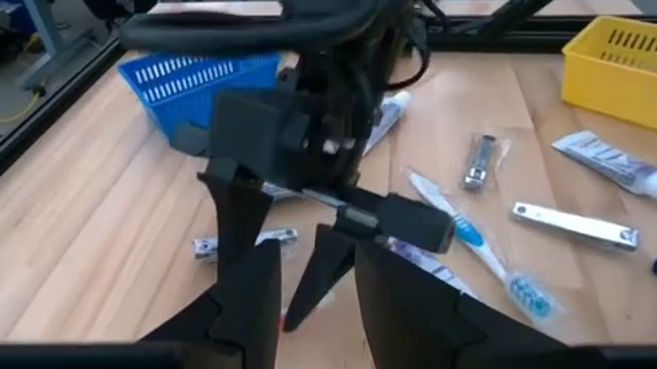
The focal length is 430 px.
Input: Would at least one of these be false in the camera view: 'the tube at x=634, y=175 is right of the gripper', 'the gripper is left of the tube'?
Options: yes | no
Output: no
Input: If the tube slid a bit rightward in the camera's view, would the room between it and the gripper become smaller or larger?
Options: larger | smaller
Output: larger
